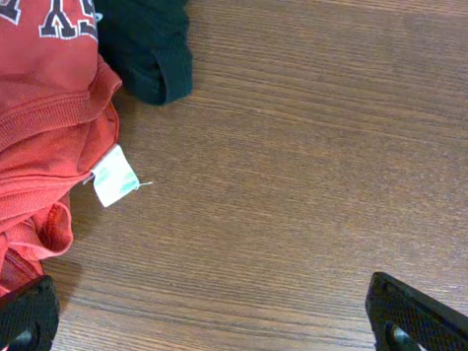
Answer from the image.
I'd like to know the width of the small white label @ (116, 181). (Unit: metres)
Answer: 0.030m
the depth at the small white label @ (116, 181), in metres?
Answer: 0.243m
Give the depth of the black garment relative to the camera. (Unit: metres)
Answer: 0.234m
